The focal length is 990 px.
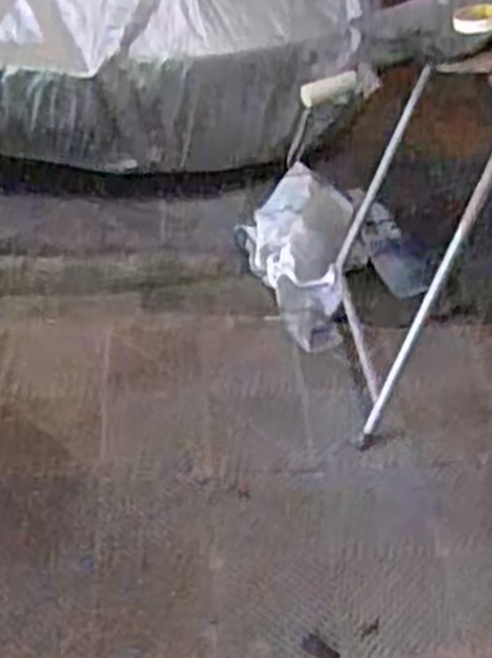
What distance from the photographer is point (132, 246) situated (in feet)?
7.851

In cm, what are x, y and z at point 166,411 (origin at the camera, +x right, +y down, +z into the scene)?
(-15.4, 16.1, 194.4)

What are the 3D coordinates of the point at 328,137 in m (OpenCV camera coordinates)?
(0.208, -0.474, 2.470)

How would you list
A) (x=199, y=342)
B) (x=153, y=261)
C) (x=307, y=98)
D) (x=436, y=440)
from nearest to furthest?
(x=307, y=98), (x=436, y=440), (x=199, y=342), (x=153, y=261)

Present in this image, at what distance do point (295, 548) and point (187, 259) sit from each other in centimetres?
87.9

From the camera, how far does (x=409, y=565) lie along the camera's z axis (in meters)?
1.684

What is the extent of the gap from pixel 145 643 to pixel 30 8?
1.215 metres

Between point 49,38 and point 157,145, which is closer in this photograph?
point 49,38

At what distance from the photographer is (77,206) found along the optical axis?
8.307ft

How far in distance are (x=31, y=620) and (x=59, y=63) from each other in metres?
1.075

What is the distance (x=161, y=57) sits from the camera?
7.204 feet

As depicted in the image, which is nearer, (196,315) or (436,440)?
(436,440)

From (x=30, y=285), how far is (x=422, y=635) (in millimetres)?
1177

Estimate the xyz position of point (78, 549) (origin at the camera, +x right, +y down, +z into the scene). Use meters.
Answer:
(-0.288, 0.383, 1.729)

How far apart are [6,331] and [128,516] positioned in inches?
22.99

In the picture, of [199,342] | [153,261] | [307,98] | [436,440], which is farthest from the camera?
[153,261]

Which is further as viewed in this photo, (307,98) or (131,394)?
(131,394)

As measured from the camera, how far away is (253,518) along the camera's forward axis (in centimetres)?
182.1

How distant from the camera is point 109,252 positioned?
234.6cm

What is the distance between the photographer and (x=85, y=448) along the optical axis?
6.126 feet

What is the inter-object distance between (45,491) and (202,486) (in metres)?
0.284

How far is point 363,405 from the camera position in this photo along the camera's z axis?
6.546ft

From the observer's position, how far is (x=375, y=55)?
1622 millimetres
